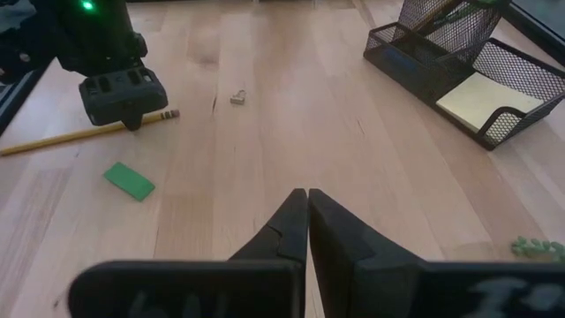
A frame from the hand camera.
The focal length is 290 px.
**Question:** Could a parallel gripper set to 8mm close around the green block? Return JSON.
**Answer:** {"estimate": false}

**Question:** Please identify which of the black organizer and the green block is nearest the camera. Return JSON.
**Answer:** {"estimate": "green block"}

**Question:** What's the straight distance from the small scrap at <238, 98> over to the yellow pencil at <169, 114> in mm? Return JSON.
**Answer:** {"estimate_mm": 81}

